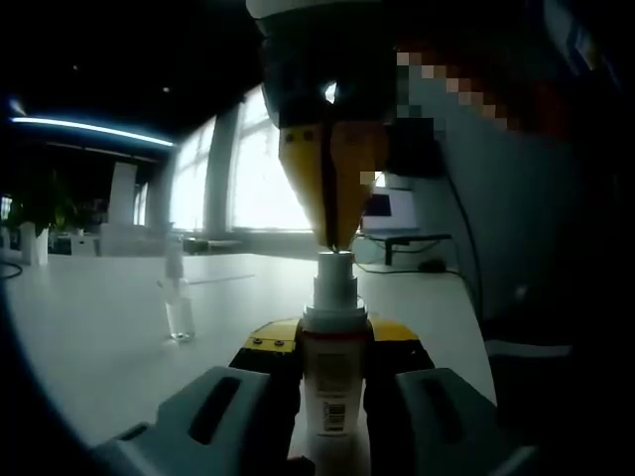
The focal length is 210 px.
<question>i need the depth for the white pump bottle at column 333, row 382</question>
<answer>81 millimetres.</answer>
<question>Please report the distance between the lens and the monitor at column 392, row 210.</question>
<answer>968 millimetres.</answer>
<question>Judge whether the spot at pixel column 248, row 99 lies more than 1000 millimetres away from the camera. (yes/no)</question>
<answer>Yes.</answer>
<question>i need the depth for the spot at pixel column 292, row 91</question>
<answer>96 millimetres.</answer>
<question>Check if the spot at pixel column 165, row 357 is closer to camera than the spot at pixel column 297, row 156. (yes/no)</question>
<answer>No.</answer>
